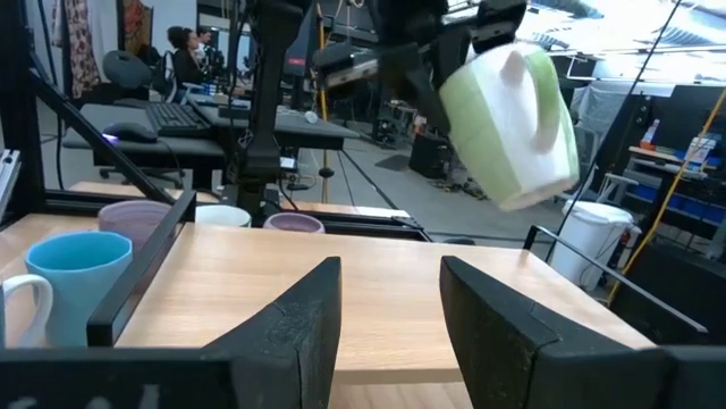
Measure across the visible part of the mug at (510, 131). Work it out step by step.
Actual span ~ 12.2 cm
Opposite edges: (486, 52), (533, 203)
Span in the image = sqrt((533 - 486)**2 + (203 - 52)**2) = 158 px
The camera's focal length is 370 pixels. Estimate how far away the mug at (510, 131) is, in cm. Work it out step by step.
Distance from the camera = focal length * actual span / span in the image = 370 * 12.2 / 158 = 28.6 cm
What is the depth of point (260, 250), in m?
0.347
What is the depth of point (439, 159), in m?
4.104
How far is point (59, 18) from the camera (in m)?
2.949
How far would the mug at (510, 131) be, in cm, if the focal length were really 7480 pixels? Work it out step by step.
Distance from the camera = focal length * actual span / span in the image = 7480 * 12.2 / 158 = 577.6 cm
